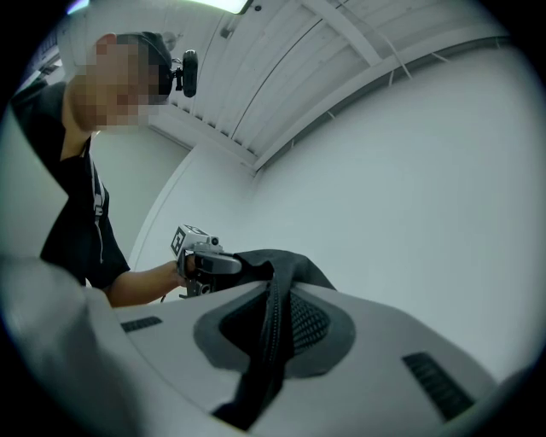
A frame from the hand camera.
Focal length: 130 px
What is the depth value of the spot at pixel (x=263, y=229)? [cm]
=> about 101.8 cm
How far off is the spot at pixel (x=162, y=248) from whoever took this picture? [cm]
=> about 118.6 cm
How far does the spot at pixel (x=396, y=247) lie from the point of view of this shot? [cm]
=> about 28.8 cm
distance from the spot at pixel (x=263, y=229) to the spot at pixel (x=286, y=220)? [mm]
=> about 274 mm
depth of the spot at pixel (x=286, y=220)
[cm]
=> about 81.6 cm
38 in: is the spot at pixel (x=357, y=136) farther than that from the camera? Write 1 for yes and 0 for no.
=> 0
